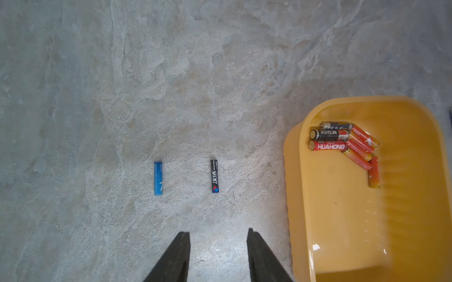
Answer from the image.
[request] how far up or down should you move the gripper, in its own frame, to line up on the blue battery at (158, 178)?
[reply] 1.5 inches down
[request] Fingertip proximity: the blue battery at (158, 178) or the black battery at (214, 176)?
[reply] black battery
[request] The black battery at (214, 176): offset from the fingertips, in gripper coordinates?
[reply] 0.3 inches to the left, 1.6 inches down, 4.2 inches forward
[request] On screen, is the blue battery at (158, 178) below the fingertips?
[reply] no
